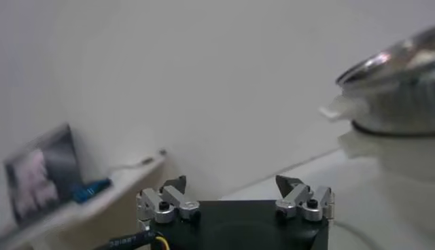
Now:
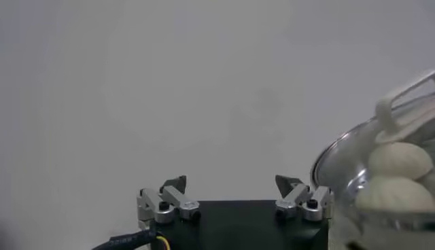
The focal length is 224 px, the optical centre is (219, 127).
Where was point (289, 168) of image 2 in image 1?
[323, 98]
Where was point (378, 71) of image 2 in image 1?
out of view
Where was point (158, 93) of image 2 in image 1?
[204, 20]
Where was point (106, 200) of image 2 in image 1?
[156, 117]
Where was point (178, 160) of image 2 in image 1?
[218, 85]
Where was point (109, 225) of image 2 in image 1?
[159, 137]
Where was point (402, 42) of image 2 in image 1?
out of view
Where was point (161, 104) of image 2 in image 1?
[206, 31]
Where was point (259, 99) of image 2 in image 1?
[301, 27]
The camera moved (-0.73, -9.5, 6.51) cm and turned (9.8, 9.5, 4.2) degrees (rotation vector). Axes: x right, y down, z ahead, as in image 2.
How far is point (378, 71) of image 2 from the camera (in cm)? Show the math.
In image 1: out of view, so can't triangulate
Depth by eye ≈ 58.0 cm
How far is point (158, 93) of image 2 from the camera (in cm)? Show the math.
In image 1: (204, 20)
Lens distortion: small
Corrected for the turn = (204, 20) rotated by (-9.8, -9.5, -4.2) degrees = (162, 64)
Disparity in y = 64 − 93 = -29 px
Pixels from centre = 64 − 127 = -63 px
Depth = (focal length × move down − pixels from centre × move ahead) ÷ disparity = (224 × (-9.5) − (-63) × 6.51) ÷ (-29) = (-2128 − (-410.13)) ÷ (-29) = -1717.87 ÷ (-29) = 59.2 cm
